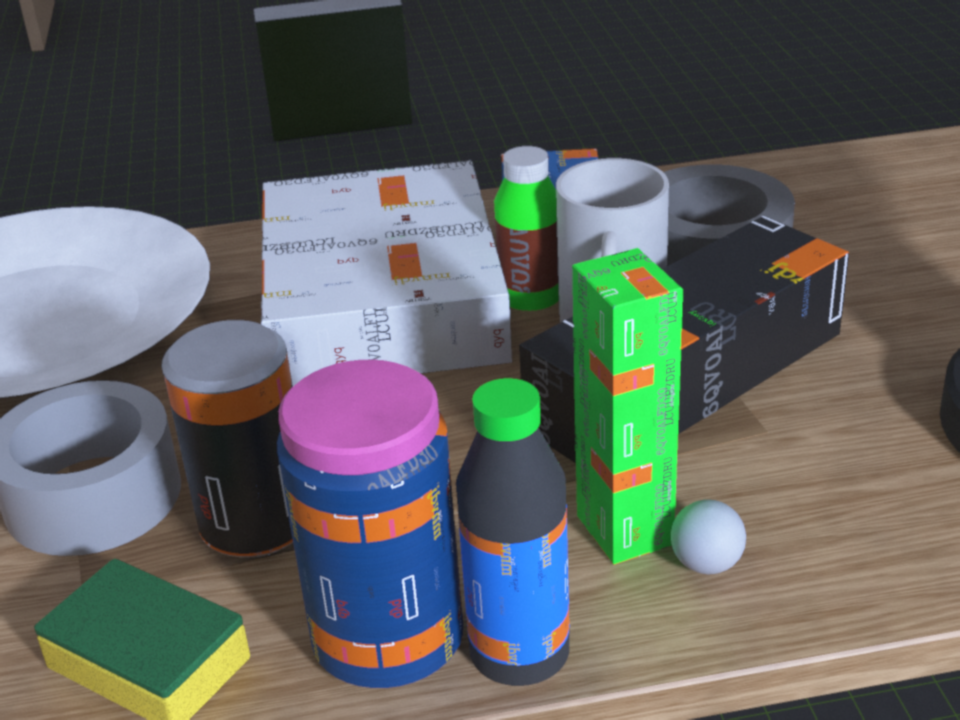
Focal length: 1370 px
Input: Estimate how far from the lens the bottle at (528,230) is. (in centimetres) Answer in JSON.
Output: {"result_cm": 93.4}
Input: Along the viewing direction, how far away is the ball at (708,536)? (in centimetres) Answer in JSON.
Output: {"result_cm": 71.9}
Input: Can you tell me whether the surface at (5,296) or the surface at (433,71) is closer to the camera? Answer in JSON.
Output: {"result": "surface at (5,296)"}
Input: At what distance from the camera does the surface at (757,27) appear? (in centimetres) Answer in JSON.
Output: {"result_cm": 373.2}
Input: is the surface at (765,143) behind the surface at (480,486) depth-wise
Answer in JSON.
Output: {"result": true}
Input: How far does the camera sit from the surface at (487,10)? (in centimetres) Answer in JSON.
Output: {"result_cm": 395.2}
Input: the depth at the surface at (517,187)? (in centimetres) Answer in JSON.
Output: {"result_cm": 92.6}
